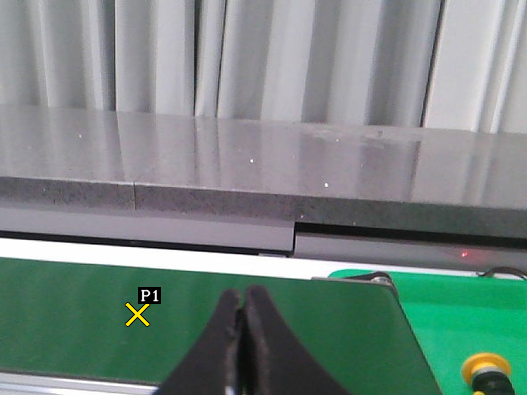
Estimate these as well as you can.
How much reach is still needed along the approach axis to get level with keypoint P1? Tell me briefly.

7.9 inches more.

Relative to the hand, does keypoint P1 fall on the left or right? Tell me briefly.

Easy: left.

